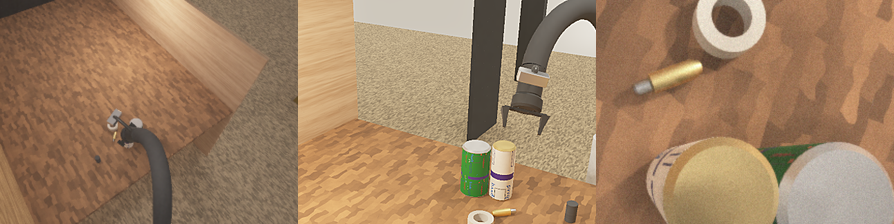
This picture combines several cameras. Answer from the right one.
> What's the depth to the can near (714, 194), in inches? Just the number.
6.0
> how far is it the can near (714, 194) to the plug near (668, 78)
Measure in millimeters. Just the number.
141
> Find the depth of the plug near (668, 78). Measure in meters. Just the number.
0.272
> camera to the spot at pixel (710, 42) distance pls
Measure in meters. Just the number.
0.282
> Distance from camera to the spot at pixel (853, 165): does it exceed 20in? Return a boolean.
False
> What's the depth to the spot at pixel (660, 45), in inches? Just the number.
11.4
